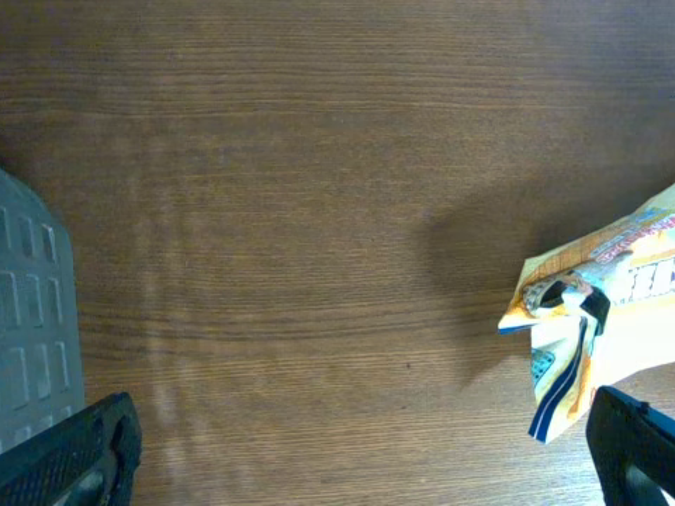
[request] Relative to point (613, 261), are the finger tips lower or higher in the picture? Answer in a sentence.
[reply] In the picture, the finger tips appear lower than point (613, 261).
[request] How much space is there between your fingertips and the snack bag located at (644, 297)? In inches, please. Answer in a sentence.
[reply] The distance from the fingertips to the snack bag located at (644, 297) is 10.8 inches.
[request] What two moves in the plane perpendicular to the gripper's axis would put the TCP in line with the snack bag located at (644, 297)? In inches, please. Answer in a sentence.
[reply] To center the snack bag located at (644, 297) on the tool axis, the gripper moves 7.2 inches right and 3.3 inches down.
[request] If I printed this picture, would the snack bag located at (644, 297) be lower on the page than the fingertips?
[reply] No.
